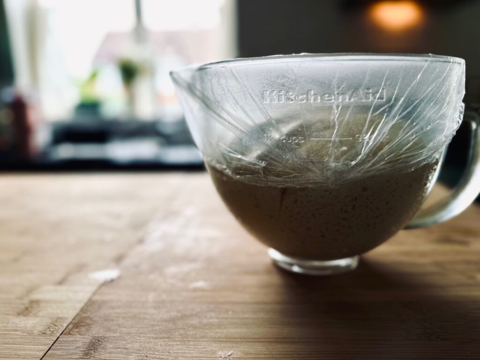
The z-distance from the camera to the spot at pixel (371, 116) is 373 mm.
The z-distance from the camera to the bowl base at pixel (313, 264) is 456 mm.
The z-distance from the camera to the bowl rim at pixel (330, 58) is 351 mm.
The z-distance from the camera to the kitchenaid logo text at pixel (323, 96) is 364 mm.
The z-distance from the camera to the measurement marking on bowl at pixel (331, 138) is 372 mm.
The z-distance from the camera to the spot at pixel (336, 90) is 362 mm.
